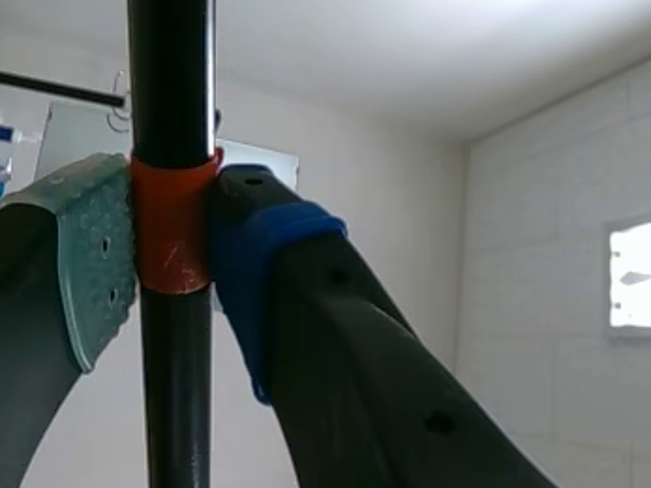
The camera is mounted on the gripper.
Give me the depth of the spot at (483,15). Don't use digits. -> two hundred seven centimetres
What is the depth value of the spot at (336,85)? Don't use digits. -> two hundred sixty centimetres
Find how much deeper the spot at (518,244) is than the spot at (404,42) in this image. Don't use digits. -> forty-one centimetres
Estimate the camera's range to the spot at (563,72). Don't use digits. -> two hundred thirty-eight centimetres
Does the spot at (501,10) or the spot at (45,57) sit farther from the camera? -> the spot at (45,57)
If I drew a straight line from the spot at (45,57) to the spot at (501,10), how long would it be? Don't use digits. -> one hundred forty-seven centimetres
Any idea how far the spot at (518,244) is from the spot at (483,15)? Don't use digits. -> ninety centimetres
